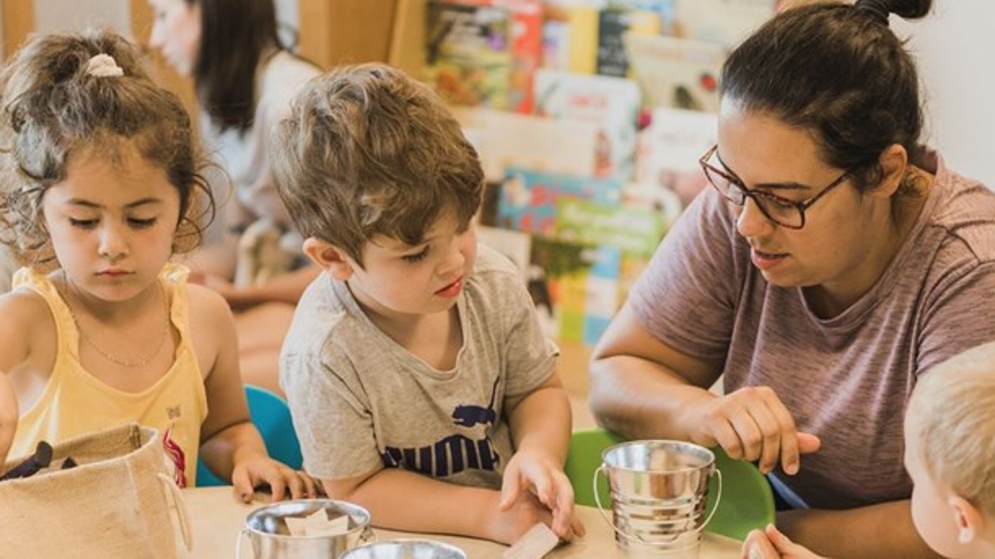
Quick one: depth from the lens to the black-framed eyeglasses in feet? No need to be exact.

The camera is 8 feet from the black-framed eyeglasses.

